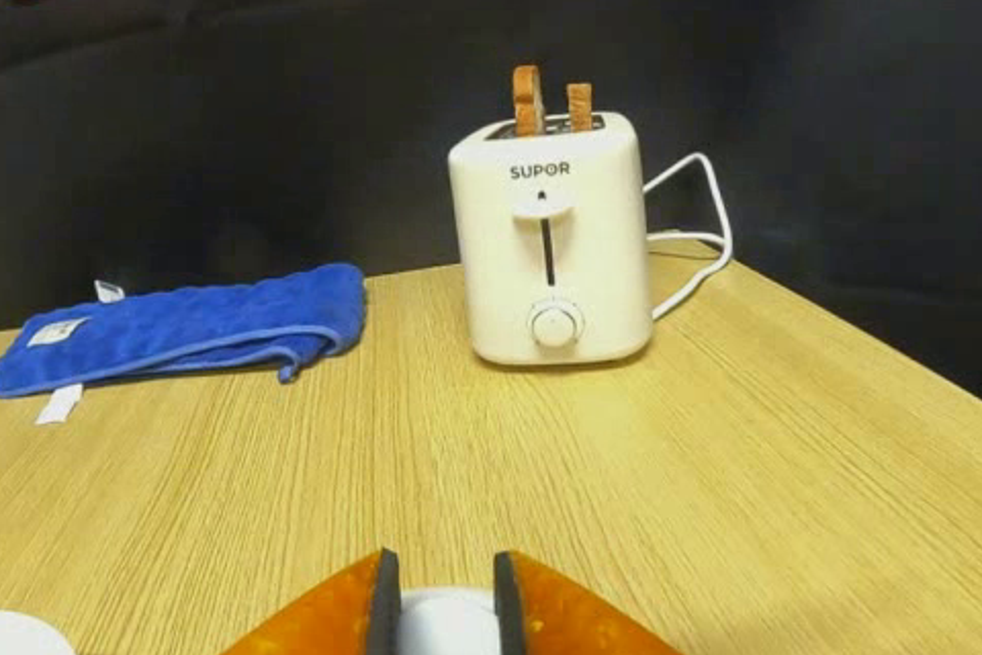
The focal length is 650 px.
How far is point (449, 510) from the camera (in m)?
0.29
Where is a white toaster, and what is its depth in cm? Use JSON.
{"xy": [545, 191], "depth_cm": 38.2}
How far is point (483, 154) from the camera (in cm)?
39.4
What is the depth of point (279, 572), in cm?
25.5
